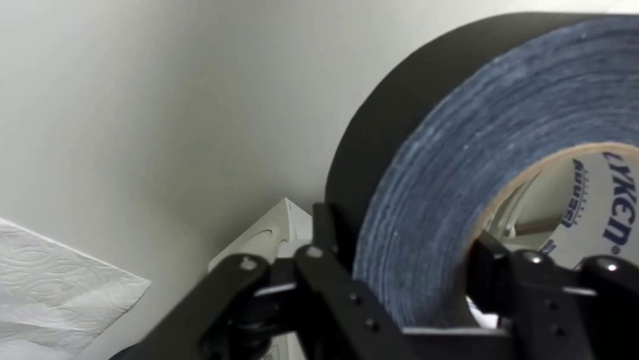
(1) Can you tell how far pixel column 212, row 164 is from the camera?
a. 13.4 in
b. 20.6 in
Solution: a. 13.4 in
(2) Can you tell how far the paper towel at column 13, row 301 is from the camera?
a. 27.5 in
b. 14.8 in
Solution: b. 14.8 in
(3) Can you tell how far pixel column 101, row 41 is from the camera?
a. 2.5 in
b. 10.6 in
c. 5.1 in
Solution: b. 10.6 in
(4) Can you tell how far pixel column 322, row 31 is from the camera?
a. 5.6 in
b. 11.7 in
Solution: b. 11.7 in
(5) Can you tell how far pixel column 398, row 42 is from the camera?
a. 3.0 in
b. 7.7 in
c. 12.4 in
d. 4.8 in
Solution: c. 12.4 in
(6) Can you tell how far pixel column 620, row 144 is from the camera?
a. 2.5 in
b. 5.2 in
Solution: b. 5.2 in
